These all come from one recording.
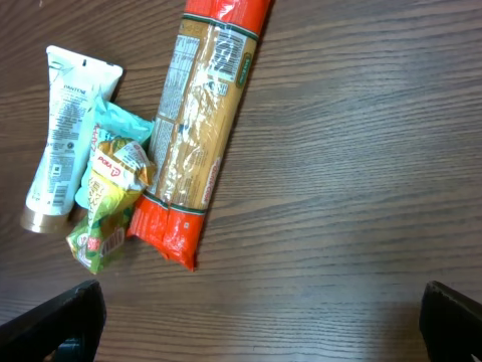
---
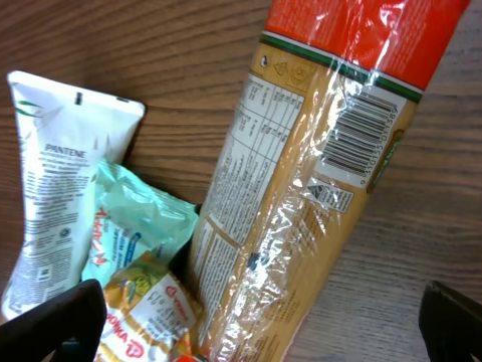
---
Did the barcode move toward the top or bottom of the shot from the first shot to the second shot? bottom
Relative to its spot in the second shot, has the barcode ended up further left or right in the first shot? left
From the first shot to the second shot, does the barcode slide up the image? no
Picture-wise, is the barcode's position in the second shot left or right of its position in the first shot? right
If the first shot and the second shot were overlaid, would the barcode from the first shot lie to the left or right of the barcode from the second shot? left
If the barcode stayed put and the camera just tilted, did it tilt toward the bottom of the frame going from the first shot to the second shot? no
